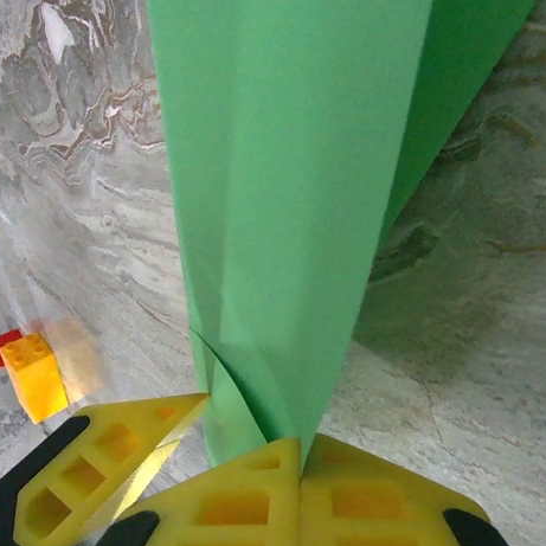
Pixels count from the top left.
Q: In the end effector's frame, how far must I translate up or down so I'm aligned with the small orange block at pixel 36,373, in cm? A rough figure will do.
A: down by 16
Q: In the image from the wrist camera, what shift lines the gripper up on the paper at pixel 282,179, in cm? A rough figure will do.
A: left by 0 / up by 5
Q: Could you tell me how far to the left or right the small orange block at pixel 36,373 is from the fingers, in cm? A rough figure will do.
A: left by 22
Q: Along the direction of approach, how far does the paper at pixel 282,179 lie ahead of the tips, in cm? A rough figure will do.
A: 3
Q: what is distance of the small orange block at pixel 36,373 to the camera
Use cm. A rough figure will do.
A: 39
